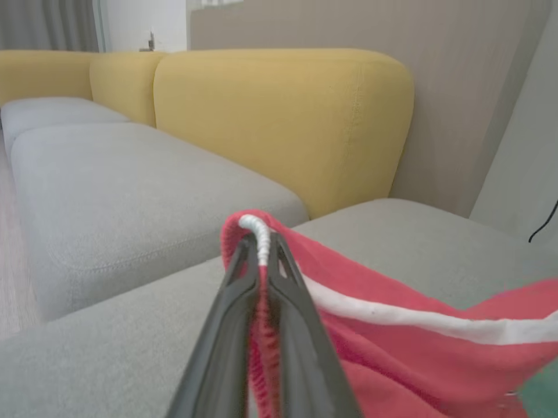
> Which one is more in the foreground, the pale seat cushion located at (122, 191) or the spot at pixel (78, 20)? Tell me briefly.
The pale seat cushion located at (122, 191), it seems.
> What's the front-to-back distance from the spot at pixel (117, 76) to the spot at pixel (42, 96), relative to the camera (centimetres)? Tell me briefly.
33.4 centimeters more distance.
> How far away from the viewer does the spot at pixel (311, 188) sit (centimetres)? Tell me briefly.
Around 77.1 centimeters.
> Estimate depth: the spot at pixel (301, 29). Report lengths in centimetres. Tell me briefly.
It's 106.9 centimeters away.
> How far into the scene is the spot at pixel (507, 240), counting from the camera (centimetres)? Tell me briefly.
53.8 centimeters from the camera.
